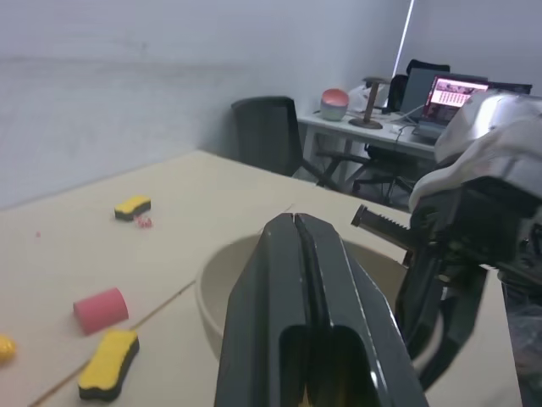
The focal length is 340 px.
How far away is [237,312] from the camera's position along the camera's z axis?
0.210 feet

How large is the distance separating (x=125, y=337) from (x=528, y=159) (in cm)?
37.6

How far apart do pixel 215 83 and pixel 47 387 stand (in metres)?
0.815

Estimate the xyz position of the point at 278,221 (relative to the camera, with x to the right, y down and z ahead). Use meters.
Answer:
(0.002, 0.004, 0.084)

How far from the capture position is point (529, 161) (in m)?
0.156

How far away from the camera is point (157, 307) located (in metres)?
0.415

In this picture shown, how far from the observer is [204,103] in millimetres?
931

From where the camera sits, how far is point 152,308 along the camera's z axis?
1.354 ft

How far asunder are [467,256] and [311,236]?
13.0cm

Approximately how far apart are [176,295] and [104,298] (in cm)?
8.7

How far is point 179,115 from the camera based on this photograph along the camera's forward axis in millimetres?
878

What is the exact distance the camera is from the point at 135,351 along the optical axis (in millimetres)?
350

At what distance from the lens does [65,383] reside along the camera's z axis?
1.029 ft

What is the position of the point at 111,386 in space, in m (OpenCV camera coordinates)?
(-0.146, 0.166, 0.301)

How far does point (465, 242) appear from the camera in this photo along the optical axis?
164 millimetres

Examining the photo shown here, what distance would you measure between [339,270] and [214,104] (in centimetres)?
95.7

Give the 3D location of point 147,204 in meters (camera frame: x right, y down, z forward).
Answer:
(-0.244, 0.000, 0.660)
